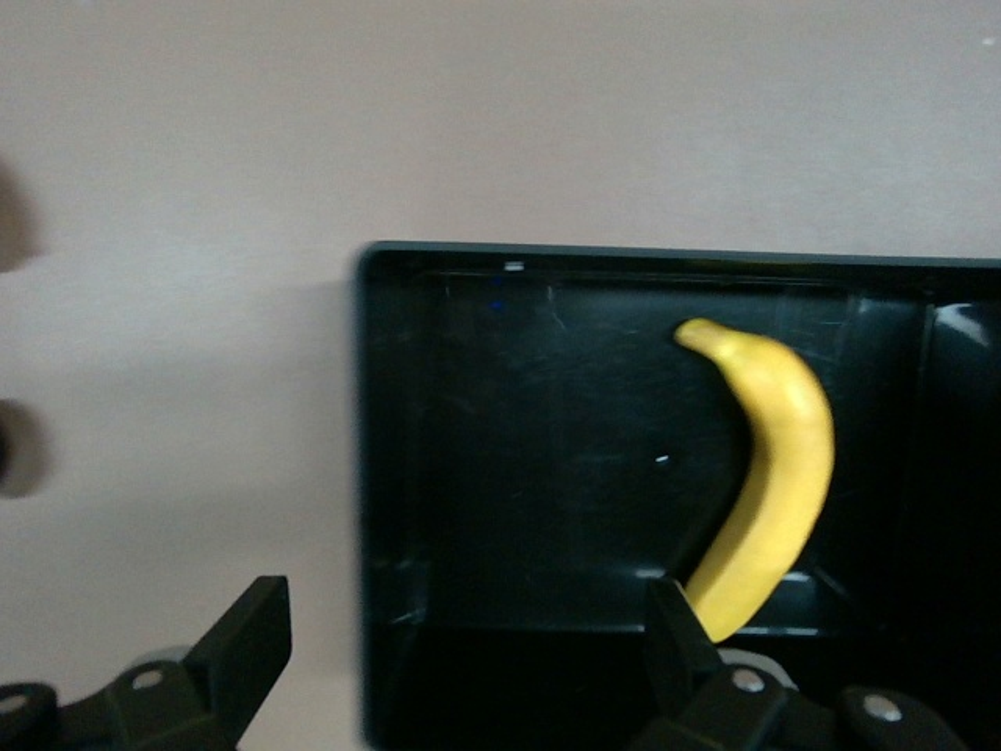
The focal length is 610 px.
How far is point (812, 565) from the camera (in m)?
0.373
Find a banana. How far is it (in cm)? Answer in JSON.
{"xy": [756, 548], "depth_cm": 33.2}
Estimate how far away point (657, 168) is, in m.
0.337
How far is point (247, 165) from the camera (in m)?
0.339
